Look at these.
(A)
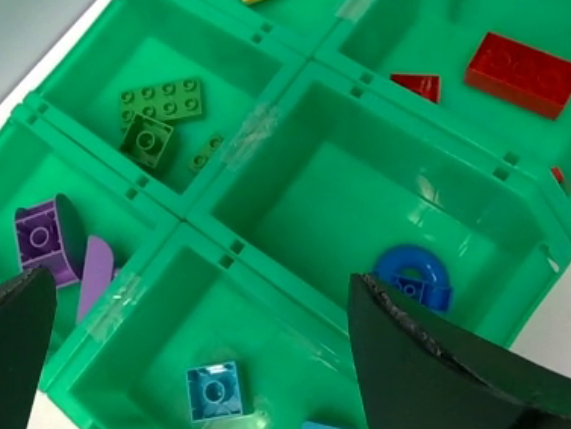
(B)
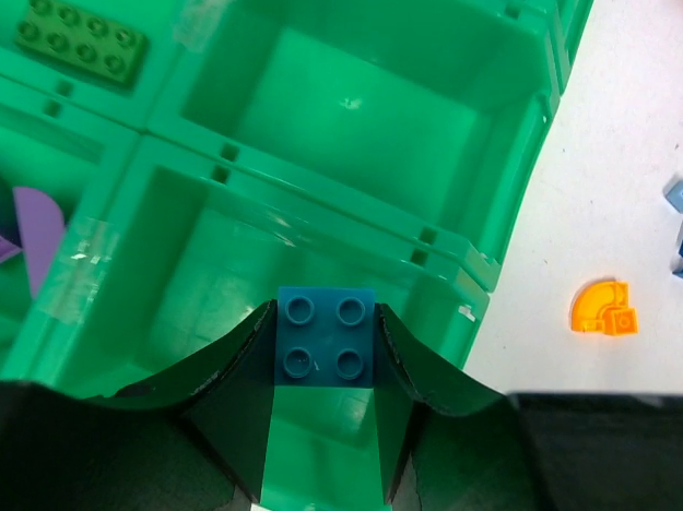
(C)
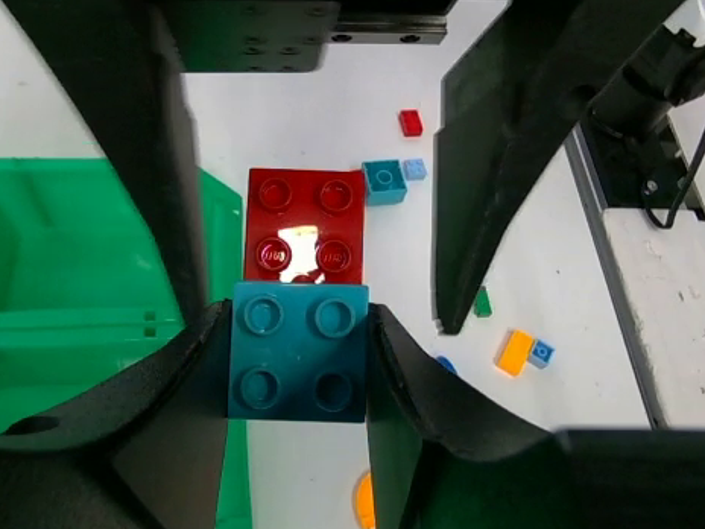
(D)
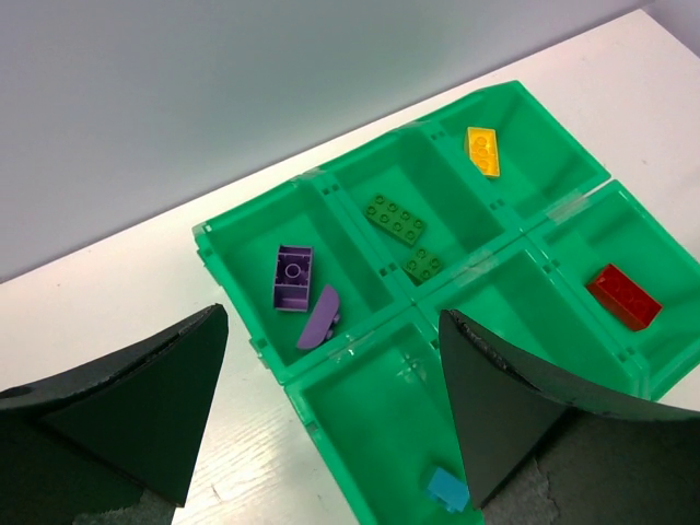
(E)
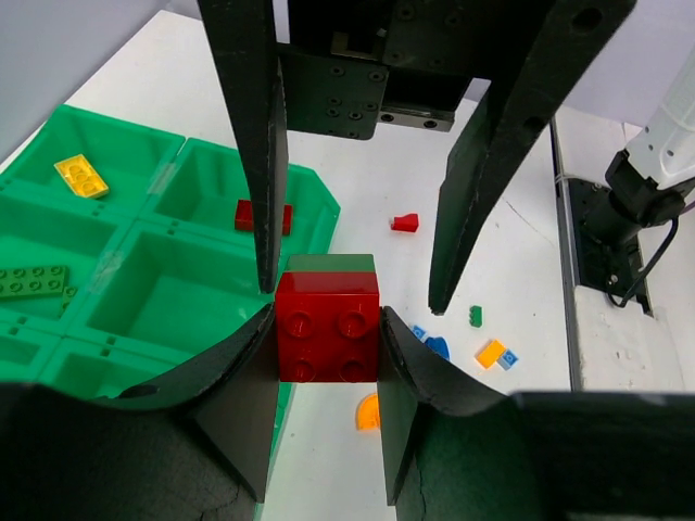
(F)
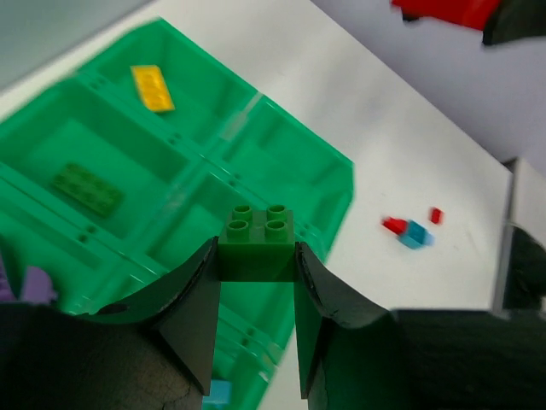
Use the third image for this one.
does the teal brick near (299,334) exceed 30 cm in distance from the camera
Nope.

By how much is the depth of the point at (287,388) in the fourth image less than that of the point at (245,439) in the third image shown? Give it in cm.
6

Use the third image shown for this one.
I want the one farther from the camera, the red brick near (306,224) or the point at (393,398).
red brick near (306,224)

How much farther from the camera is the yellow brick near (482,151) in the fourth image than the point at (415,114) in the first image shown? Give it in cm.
15

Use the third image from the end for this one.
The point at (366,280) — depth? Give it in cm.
38

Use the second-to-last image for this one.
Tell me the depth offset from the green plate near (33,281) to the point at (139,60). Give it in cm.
23

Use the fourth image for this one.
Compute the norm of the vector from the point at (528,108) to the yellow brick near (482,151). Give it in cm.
6

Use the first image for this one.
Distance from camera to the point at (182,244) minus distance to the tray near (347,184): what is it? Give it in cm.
-8

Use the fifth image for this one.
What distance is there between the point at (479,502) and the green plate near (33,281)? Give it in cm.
48

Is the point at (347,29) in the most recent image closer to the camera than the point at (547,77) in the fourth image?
Nope.

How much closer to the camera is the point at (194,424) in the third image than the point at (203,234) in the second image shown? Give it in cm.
15

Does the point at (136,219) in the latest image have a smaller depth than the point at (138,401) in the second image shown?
Nope.

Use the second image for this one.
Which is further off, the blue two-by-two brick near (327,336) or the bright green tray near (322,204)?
bright green tray

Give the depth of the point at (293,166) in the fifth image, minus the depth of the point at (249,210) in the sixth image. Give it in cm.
32

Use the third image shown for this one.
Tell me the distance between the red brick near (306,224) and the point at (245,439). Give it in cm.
25

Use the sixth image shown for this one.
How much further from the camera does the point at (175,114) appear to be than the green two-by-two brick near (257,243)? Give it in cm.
30

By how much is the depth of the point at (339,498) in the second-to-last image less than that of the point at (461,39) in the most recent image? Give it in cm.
23

